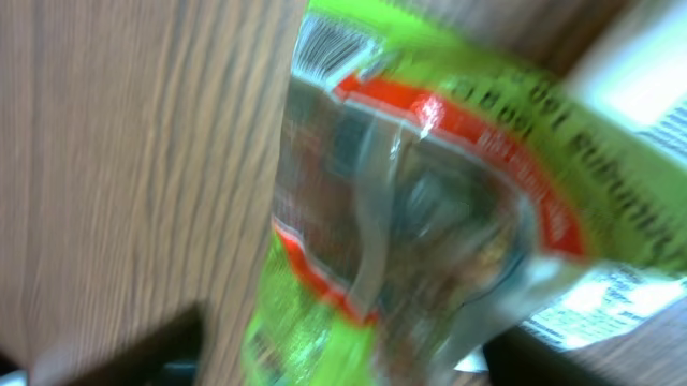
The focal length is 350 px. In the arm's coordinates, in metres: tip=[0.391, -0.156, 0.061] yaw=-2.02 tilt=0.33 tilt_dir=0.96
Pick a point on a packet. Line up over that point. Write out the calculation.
Packet: at (462, 188)
Spot straight below the gripper: (379, 238)
Offset right in the picture ≈ 0.027 m
Offset up in the picture ≈ 0.024 m
Picture right, in the arm's axes = (cos(yaw), sin(yaw)) = (cos(-2.02), sin(-2.02)) = (-0.434, -0.901)
Picture up, in the arm's axes = (-sin(yaw), cos(yaw)) = (0.901, -0.434)
Move = offset right × picture right + offset up × picture up = 0.027 × (-0.434, -0.901) + 0.024 × (0.901, -0.434) = (0.010, -0.035) m
Target = tip + move = (0.391, -0.156) + (0.010, -0.035) = (0.401, -0.191) m
Distance to move = √(0.010² + (-0.035)²) = 0.036 m
Lined up already (within 0.02 m)? 0.036 ≥ 0.02, so no
